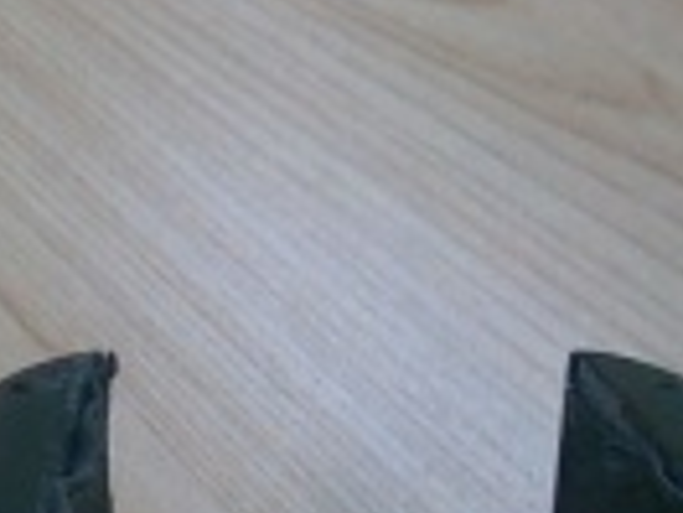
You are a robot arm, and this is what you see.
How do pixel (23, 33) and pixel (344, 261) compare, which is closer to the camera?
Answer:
Pixel (344, 261)
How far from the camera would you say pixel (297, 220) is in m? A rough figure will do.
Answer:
About 0.18 m
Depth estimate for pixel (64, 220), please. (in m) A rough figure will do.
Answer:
About 0.19 m
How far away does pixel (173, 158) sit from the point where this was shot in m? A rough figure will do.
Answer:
About 0.19 m
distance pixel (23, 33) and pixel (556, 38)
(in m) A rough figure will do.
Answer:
About 0.10 m
